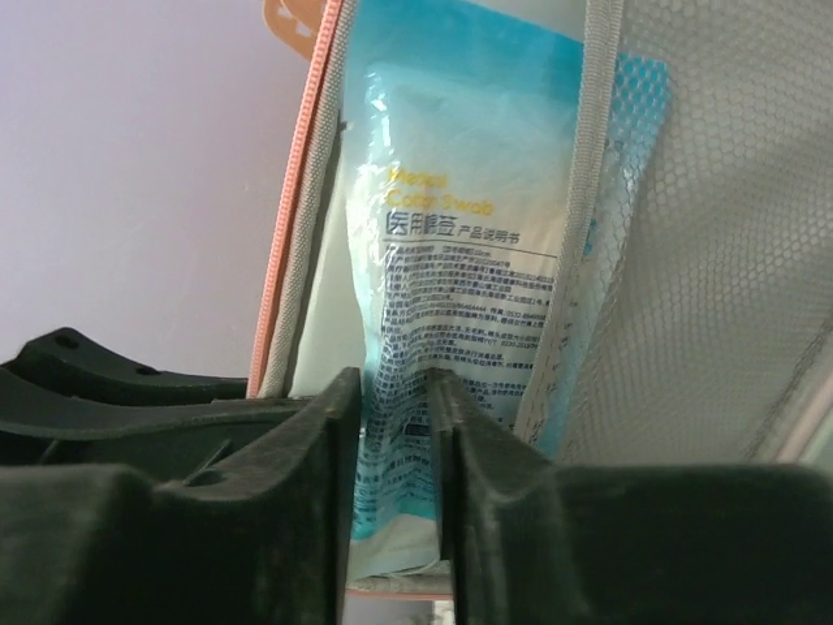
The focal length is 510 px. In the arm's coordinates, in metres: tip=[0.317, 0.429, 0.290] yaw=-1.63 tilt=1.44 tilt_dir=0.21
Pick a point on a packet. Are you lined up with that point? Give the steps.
Packet: pixel (461, 91)
Spot straight below the gripper: (585, 401)
Gap right in the image ≈ 0.046 m (measured in the arm's xy plane; from this camera angle, the point appears left of the landing spot)
Gap up in the image ≈ 0.067 m
Image right, in the arm's axes = (cos(yaw), sin(yaw)) = (cos(-1.63), sin(-1.63)) = (-0.059, -0.998)
Image up, in the arm's axes = (-sin(yaw), cos(yaw)) = (0.998, -0.059)
Move = gap right × image right + gap up × image up = 0.046 × (-0.059, -0.998) + 0.067 × (0.998, -0.059) = (0.064, -0.050) m
Goal = tip + move = (0.317, 0.429) + (0.064, -0.050) = (0.381, 0.379) m
Length of the move = √(0.064² + (-0.050)²) = 0.081 m
Lined up (within 0.02 m)? 0.081 ≥ 0.02, so no
